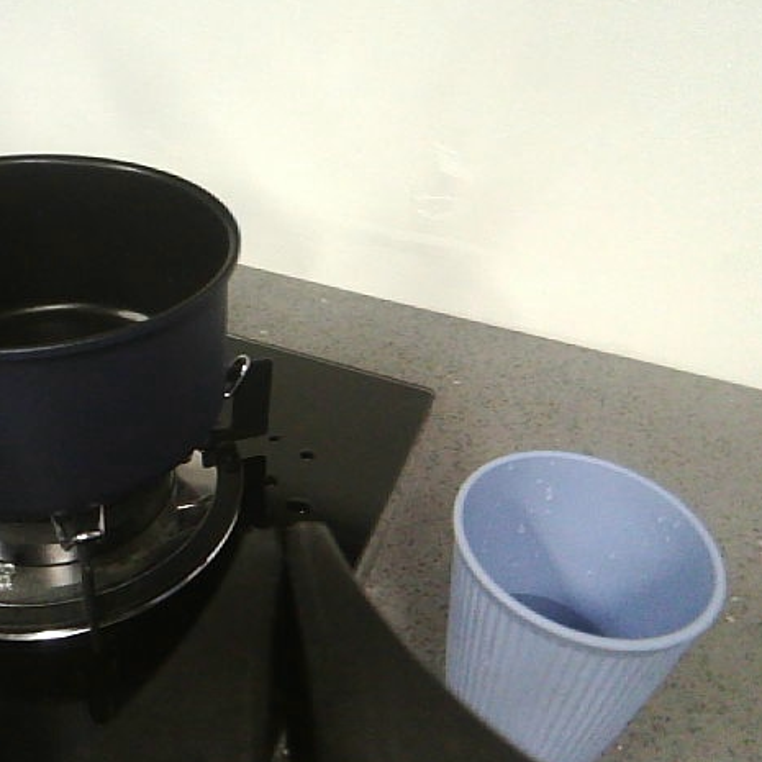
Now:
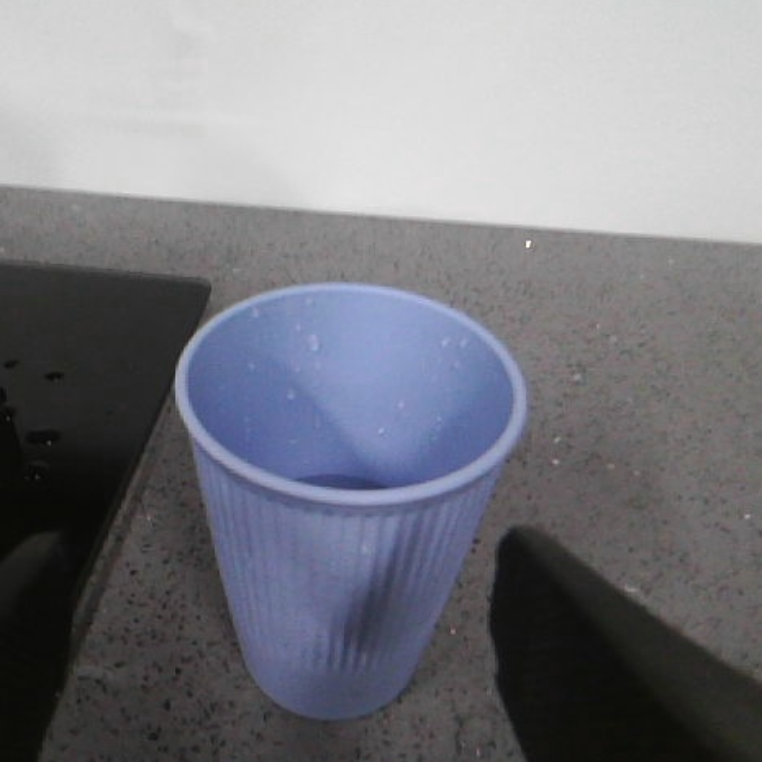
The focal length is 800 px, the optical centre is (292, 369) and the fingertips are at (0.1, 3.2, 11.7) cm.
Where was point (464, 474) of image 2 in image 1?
[669, 639]
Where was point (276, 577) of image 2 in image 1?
[504, 678]
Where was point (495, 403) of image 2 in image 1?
[698, 580]
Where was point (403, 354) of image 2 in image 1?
[622, 519]
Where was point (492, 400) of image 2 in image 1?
[695, 576]
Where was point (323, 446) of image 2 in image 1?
[538, 573]
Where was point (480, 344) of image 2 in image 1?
[690, 529]
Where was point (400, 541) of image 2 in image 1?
[610, 677]
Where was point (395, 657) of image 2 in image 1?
[576, 760]
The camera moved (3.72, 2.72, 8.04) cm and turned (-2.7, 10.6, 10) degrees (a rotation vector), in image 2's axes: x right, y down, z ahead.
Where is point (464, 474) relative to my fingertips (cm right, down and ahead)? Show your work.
Same point in image 1: (669, 639)
Lens distortion: too large to triangulate
Depth by eye ~ 16.8 cm
Right of the camera = (x - centre x) * depth / focal length = (464 - 292) * 16.8 / 800 = 3.6 cm
Down from the camera = (y - centre y) * depth / focal length = (474 - 369) * 16.8 / 800 = 2.2 cm
From the fingertips = (right, down, depth) - fingertips = (3.6, 2.2, 16.8) - (0.1, 3.2, 11.7) = (3.5, -1.0, 5.1) cm
Between the fingers? no
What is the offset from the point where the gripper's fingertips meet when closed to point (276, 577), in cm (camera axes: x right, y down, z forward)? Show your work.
Same point in image 1: (504, 678)
Lens distortion: small
Corrected for the turn = (504, 678) rotated by (2.7, -10.6, -10) degrees = (394, 599)
Parallax in x = 394 - 276 = 118 px
Pixels from centre = 394 - 292 = 102 px
Depth = (focal length * move right - pixels from centre * move ahead) / parallax = (800 * 3.72 - 102 * 8.04) / 118 = (2976 - 820.08) / 118 = 2155.92 / 118 = 18.3 cm
Right of the camera = (x - centre x) * depth / focal length = (276 - 292) * 18.3 / 800 = -0.4 cm
Down from the camera = (y - centre y) * depth / focal length = (577 - 369) * 18.3 / 800 = 4.8 cm
From the fingertips = (right, down, depth) - fingertips = (-0.4, 4.8, 18.3) - (0.1, 3.2, 11.7) = (-0.5, 1.6, 6.6) cm
Between the fingers? no
